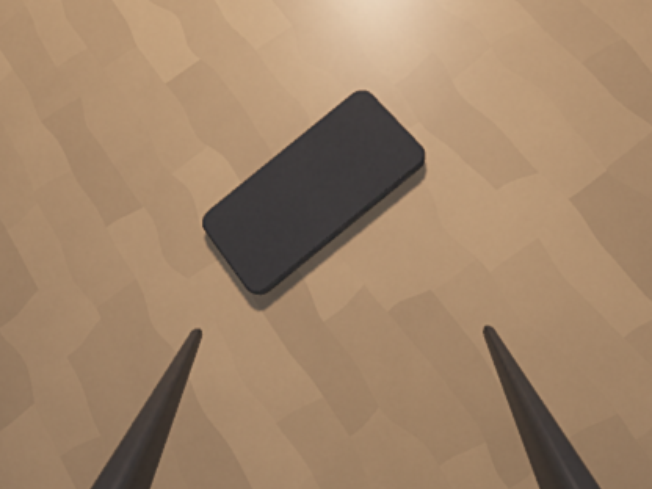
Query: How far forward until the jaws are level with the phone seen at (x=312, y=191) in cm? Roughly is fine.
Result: 15 cm from the fingertips.
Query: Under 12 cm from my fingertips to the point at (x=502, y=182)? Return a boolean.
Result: False
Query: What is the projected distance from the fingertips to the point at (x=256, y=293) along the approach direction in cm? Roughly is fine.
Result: Looks like 11 cm.
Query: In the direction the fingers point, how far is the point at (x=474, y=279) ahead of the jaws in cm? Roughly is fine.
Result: Approximately 11 cm.
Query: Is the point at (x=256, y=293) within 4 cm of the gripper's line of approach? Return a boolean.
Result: False
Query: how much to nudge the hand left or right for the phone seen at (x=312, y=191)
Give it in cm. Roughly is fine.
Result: 2 cm to the left or so.
